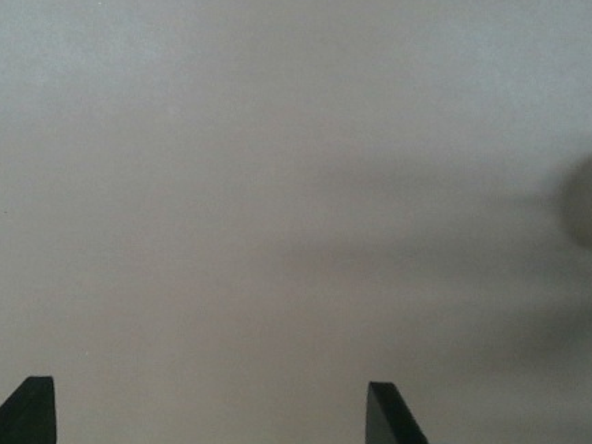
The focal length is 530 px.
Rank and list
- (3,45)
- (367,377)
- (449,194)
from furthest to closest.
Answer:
(367,377) > (449,194) > (3,45)

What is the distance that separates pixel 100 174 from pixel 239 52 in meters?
0.209

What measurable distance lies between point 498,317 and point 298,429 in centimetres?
28.5

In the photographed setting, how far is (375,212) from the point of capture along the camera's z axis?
2.071ft

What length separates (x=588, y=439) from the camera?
0.726 m

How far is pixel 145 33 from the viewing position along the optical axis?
55.9cm

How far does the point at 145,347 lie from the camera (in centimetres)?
63.9

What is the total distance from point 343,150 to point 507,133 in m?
0.189

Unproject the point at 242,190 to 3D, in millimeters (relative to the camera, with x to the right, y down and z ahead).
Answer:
(-62, -36, 609)

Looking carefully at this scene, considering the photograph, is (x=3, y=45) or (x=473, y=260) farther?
(x=473, y=260)

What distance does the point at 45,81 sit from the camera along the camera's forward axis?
0.558 meters

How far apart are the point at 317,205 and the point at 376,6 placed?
228 millimetres

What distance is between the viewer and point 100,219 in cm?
59.9

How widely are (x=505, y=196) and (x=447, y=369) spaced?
22.6 centimetres

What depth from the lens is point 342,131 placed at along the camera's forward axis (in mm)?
606

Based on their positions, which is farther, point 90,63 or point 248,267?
point 248,267

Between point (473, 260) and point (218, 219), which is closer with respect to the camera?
point (218, 219)

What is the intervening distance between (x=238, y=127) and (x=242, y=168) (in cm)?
4.7

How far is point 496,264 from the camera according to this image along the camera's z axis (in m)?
0.661

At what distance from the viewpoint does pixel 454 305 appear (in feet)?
2.184

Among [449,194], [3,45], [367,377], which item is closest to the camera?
[3,45]

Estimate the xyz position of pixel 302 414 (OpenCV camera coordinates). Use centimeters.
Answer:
(0.7, 24.4, 67.9)

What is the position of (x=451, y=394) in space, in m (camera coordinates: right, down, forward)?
(0.195, 0.217, 0.692)
